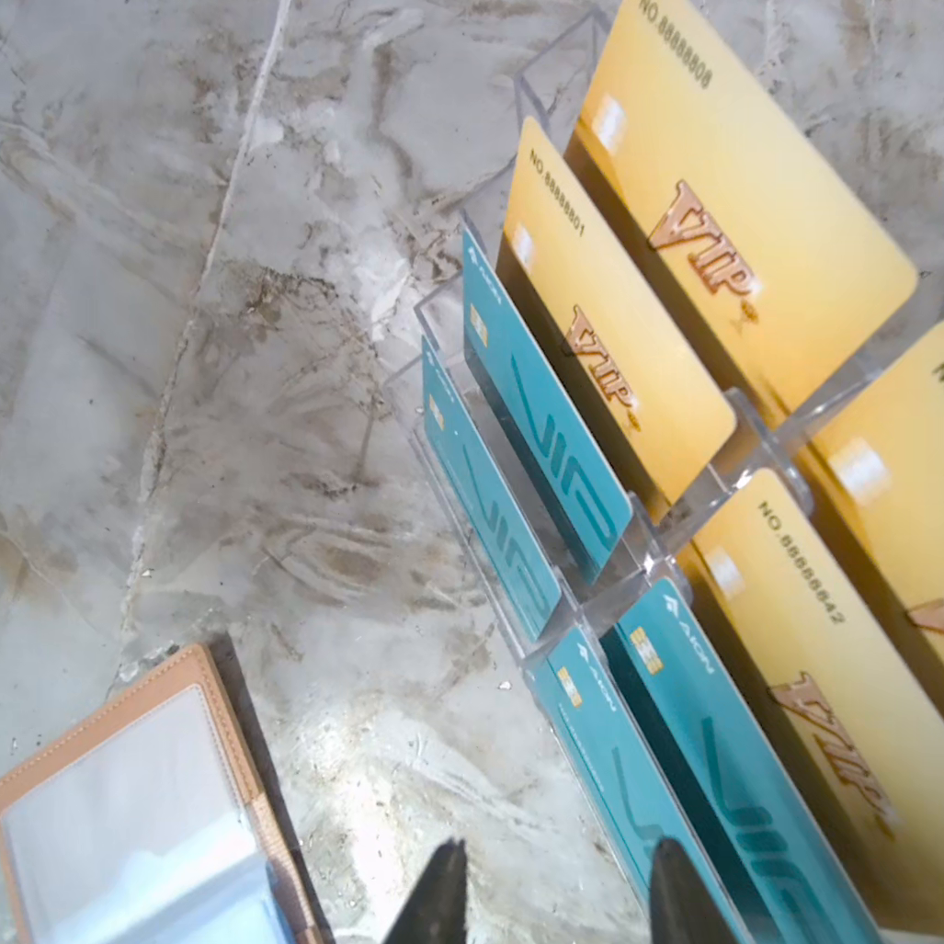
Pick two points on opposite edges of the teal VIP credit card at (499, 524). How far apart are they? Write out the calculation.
Physical span ≈ 8.4 cm
Opposite edges: (423, 367), (546, 619)
Span in the image = √((546 − 423)² + (619 − 367)²) = 280 px
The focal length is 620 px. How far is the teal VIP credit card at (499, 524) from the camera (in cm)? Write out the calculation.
Distance = focal length × physical span ÷ span in the image = 620 × 8.4 ÷ 280 = 18.6 cm
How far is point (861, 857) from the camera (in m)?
0.127
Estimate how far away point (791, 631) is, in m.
0.123
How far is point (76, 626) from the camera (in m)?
0.249
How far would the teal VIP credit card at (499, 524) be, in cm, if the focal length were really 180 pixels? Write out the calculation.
Distance = focal length × physical span ÷ span in the image = 180 × 8.4 ÷ 280 = 5.4 cm
